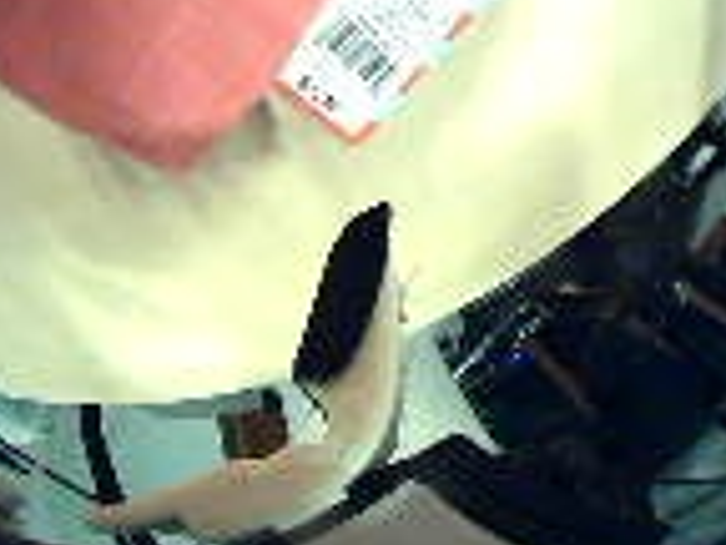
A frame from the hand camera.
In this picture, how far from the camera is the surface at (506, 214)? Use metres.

0.164 m

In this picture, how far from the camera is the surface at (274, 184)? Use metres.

0.113 m

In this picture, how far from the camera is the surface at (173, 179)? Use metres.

0.103 m

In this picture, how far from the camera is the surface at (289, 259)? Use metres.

0.141 m

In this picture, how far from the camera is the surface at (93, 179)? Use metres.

0.098 m

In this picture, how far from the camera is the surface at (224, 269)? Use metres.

0.137 m

